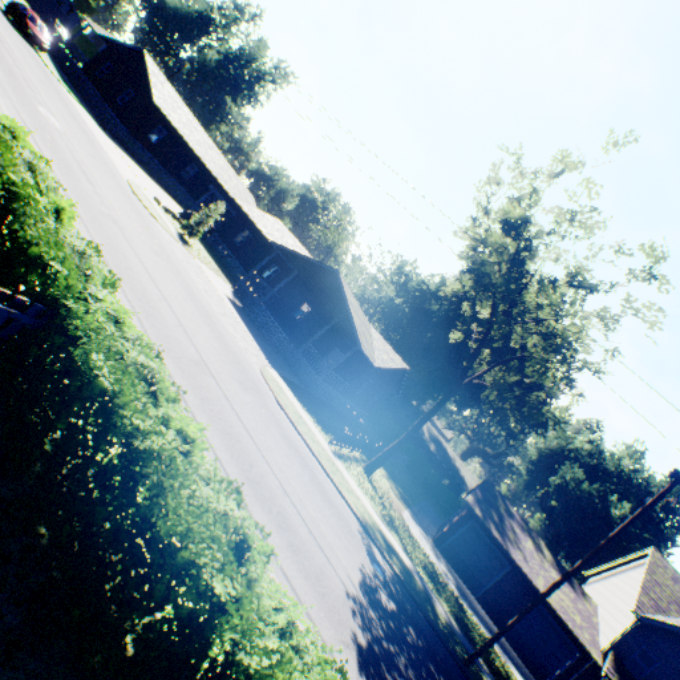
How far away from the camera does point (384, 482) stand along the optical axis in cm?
2801

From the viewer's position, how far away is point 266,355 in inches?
972

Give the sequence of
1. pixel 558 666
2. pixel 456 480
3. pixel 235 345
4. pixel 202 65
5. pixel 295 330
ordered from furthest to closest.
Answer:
pixel 202 65, pixel 456 480, pixel 295 330, pixel 558 666, pixel 235 345

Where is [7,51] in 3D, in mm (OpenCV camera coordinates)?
(-17582, -15325, 23533)

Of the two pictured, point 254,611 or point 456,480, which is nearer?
point 254,611

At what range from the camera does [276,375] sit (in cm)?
2266

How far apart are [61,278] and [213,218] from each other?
25.8 m

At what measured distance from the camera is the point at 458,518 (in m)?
27.6

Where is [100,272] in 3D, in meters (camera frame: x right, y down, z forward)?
(-3.85, -1.08, 7.08)

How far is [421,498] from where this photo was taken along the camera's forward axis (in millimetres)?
40196

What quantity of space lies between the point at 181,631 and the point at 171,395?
9.47ft

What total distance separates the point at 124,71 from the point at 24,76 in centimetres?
2050

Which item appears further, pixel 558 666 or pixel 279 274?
pixel 279 274

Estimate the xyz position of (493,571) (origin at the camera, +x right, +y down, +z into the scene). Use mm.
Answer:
(9666, 14541, 26183)

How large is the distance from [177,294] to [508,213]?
17190 millimetres

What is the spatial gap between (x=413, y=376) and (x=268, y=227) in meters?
26.2

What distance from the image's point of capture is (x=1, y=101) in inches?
625

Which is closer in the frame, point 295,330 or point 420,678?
point 420,678

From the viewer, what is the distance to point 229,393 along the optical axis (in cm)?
1417

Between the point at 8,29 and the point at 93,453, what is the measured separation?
37.4 metres

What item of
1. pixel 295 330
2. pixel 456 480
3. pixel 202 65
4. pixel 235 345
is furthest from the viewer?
pixel 202 65

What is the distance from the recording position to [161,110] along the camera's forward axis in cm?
3719

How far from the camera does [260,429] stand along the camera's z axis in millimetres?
14314
